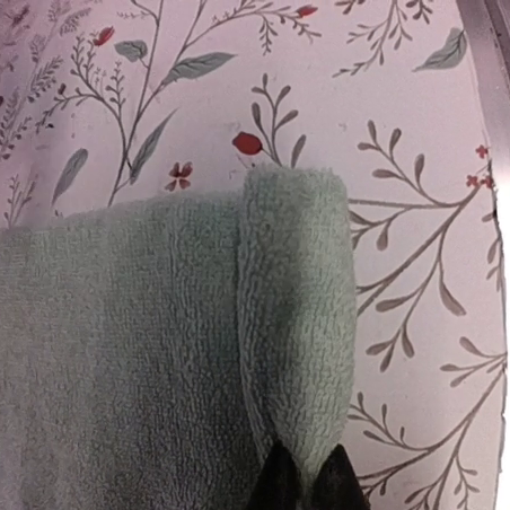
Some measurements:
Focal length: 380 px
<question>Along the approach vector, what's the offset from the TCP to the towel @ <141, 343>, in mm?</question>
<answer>approx. 25 millimetres</answer>
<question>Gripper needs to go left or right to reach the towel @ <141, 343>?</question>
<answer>left</answer>
